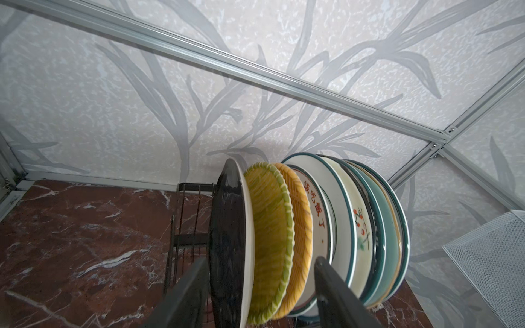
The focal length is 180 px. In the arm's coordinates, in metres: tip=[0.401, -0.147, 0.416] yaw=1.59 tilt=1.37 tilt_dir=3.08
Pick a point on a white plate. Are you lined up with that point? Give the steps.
White plate: at (338, 193)
Spot straight below the gripper: below the picture
Gap right in the picture ≈ 0.098 m
Gap up in the picture ≈ 0.096 m
Picture right, in the arm's axes = (cos(yaw), sin(yaw)) = (cos(1.59), sin(1.59)) = (-0.019, 1.000)
Picture up, in the arm's axes = (-sin(yaw), cos(yaw)) = (-1.000, -0.019)
Move = gap right · picture right + gap up · picture up = 0.098 · (-0.019, 1.000) + 0.096 · (-1.000, -0.019) = (-0.098, 0.096) m
Target = tip + move = (0.401, -0.147) + (-0.098, 0.096) = (0.303, -0.051) m
Distance to move = √((-0.098)² + 0.096²) = 0.137 m
Lined up (within 0.02 m)? 0.137 ≥ 0.02, so no
